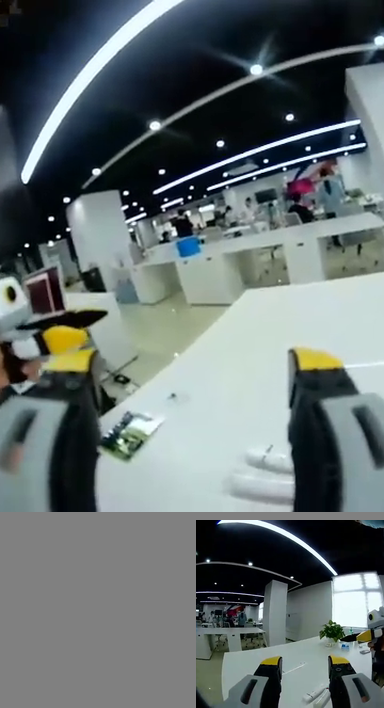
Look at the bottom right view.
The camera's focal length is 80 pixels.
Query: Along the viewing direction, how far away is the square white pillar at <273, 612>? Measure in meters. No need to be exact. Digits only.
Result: 2.85
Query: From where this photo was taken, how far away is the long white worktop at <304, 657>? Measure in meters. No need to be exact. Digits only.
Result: 0.75
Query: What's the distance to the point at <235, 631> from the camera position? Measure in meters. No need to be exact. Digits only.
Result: 2.05
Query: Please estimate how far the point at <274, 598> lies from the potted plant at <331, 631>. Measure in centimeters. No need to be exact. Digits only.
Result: 233
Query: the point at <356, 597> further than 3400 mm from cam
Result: no
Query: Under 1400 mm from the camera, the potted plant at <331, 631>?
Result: yes
